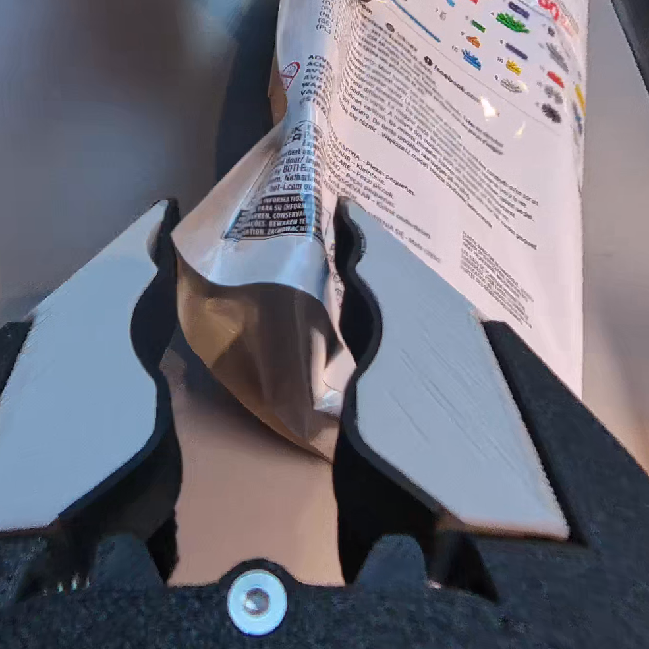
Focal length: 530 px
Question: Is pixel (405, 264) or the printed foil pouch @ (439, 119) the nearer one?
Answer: pixel (405, 264)

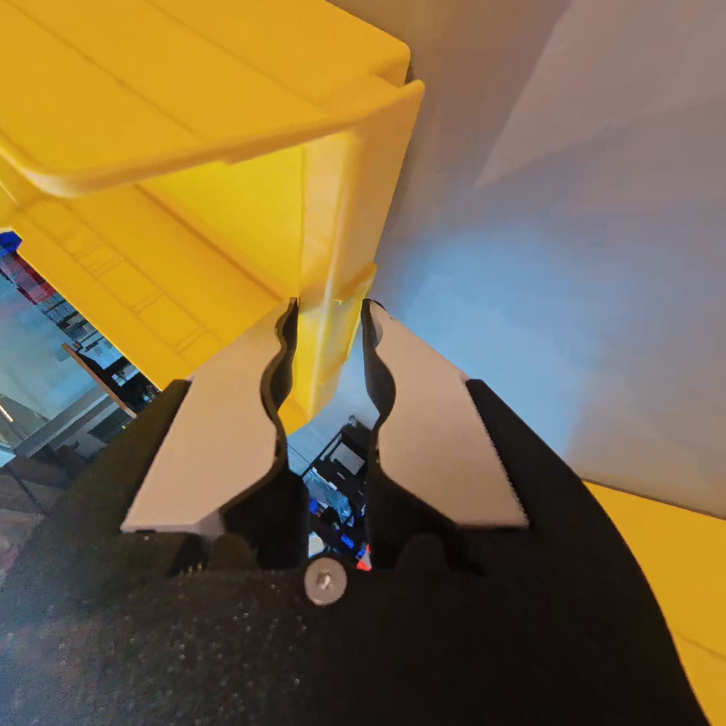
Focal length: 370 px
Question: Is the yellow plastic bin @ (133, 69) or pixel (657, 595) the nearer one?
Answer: yellow plastic bin @ (133, 69)

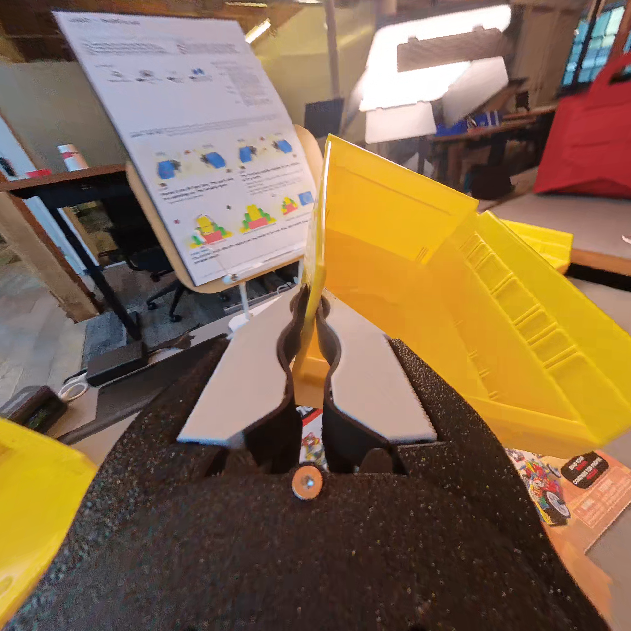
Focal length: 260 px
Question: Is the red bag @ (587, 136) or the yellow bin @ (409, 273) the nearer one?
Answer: yellow bin

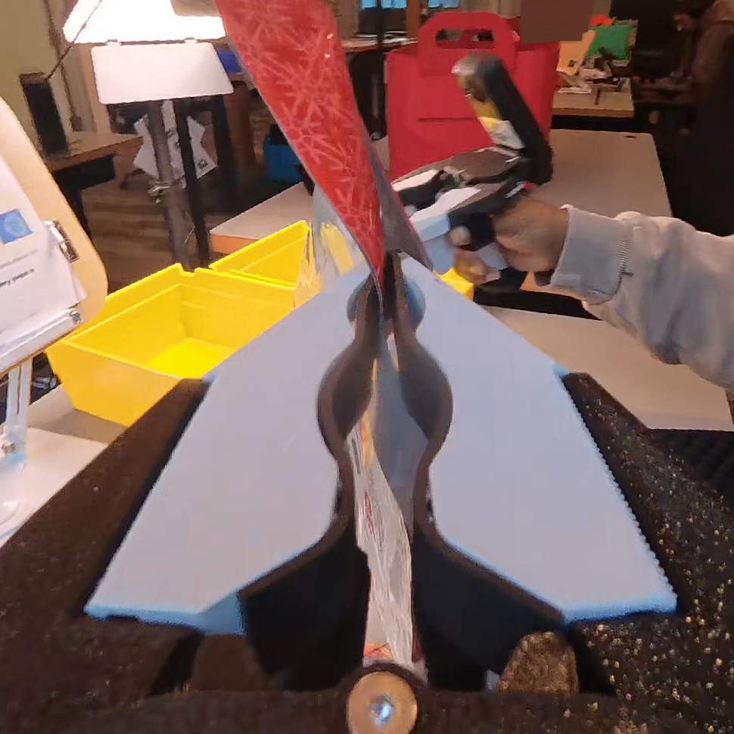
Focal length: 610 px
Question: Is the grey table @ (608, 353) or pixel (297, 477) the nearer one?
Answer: pixel (297, 477)

